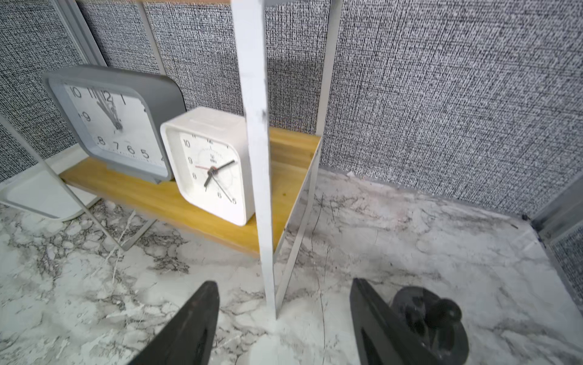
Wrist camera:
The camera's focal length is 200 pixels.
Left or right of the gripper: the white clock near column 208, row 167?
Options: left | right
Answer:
left
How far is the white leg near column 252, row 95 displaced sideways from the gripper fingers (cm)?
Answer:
1.4 centimetres to the left
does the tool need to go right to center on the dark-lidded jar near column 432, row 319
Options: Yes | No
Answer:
Yes
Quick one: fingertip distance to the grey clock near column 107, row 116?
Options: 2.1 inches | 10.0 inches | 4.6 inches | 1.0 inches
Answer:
10.0 inches
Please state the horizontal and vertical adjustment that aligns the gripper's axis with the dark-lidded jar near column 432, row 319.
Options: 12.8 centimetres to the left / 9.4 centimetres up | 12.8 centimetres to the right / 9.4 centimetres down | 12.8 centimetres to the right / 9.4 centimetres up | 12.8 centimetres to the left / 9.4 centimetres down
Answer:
12.8 centimetres to the right / 9.4 centimetres down
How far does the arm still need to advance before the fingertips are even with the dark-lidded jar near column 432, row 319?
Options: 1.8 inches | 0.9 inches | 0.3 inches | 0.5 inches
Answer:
1.8 inches
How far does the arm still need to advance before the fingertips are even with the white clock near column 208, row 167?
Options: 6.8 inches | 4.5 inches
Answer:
4.5 inches
